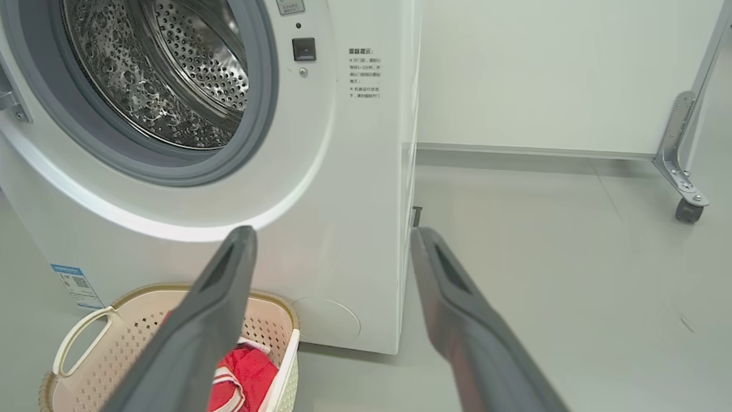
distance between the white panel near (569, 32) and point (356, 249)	68.4 cm
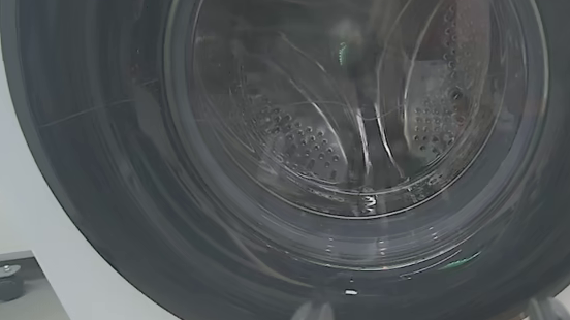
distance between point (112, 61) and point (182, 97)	5.7 cm
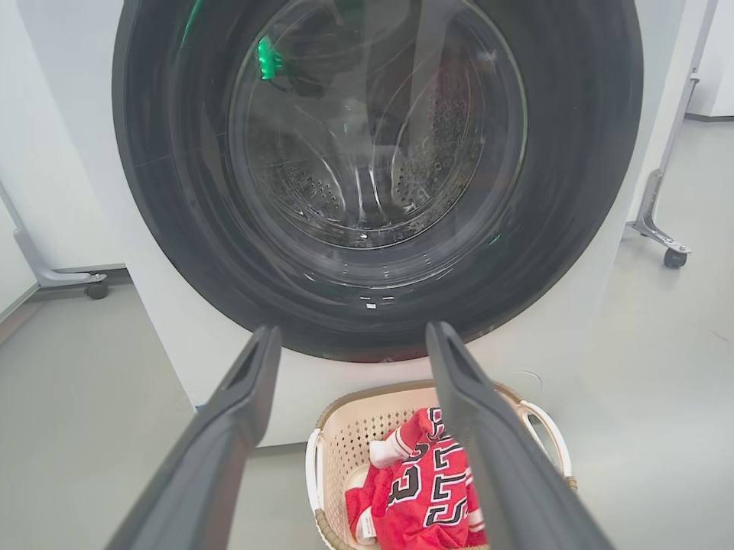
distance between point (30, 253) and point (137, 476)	72.8 cm
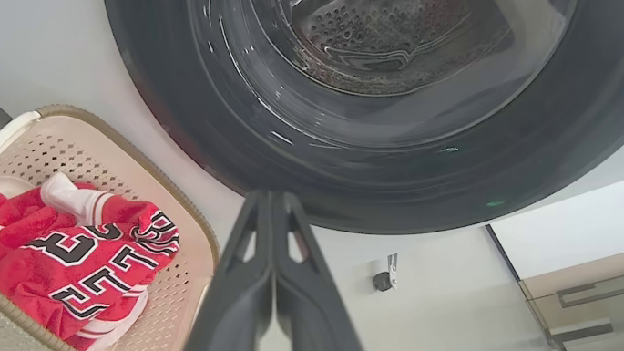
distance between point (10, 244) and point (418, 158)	39.2 cm
